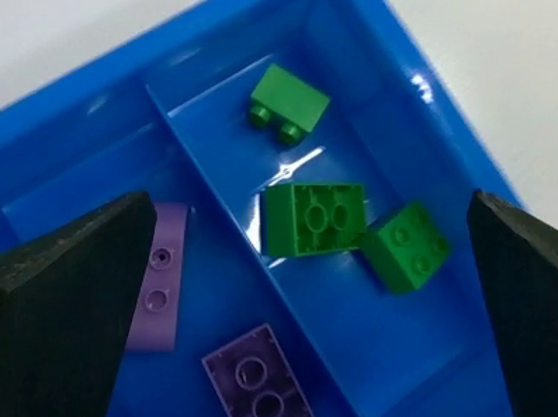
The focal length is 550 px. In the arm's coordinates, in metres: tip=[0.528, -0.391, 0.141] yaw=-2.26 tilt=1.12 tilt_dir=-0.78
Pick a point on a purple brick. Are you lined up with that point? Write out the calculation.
Purple brick: pixel (255, 384)
Going straight down, the gripper lands at: (280, 230)
Gap right in the image ~ -0.010 m
Gap up in the image ~ -0.064 m
Image right, in the arm's axes = (cos(yaw), sin(yaw)) = (cos(-2.26), sin(-2.26)) = (-0.636, -0.772)
Image up, in the arm's axes = (-sin(yaw), cos(yaw)) = (0.772, -0.636)
Move = gap right * image right + gap up * image up = -0.010 * (-0.636, -0.772) + (-0.064) * (0.772, -0.636) = (-0.043, 0.048) m
Target = tip + move = (0.528, -0.391) + (-0.043, 0.048) = (0.485, -0.343) m
Length of the move = sqrt((-0.043)**2 + 0.048**2) = 0.064 m
Lined up (within 0.02 m)? 0.064 >= 0.02, so no
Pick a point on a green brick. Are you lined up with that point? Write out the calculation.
Green brick: pixel (308, 218)
Going straight down, the gripper lands at: (280, 230)
Gap right in the image ~ 0.013 m
Gap up in the image ~ 0.006 m
Image right, in the arm's axes = (cos(yaw), sin(yaw)) = (cos(-2.26), sin(-2.26)) = (-0.636, -0.772)
Image up, in the arm's axes = (-sin(yaw), cos(yaw)) = (0.772, -0.636)
Move = gap right * image right + gap up * image up = 0.013 * (-0.636, -0.772) + 0.006 * (0.772, -0.636) = (-0.004, -0.014) m
Target = tip + move = (0.528, -0.391) + (-0.004, -0.014) = (0.524, -0.405) m
Length of the move = sqrt((-0.004)**2 + (-0.014)**2) = 0.015 m
Lined up (within 0.02 m)? 0.015 < 0.02, so yes
